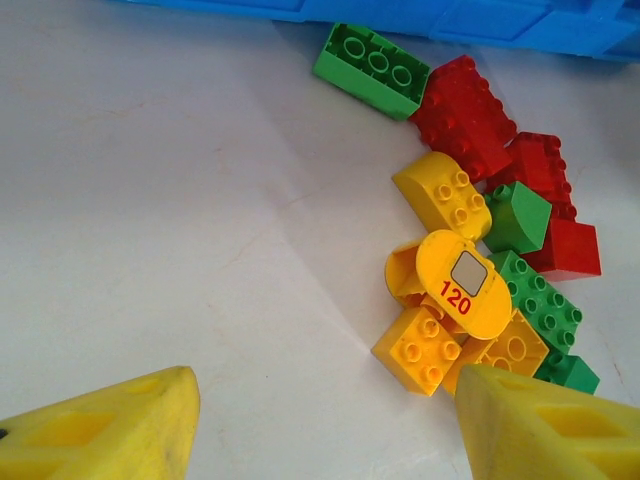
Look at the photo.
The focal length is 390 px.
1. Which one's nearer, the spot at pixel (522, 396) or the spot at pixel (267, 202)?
spot at pixel (522, 396)
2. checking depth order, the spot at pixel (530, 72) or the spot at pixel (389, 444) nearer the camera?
spot at pixel (389, 444)
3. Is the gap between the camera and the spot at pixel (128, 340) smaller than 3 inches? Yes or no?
no
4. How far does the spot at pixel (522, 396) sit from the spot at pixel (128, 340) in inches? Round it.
6
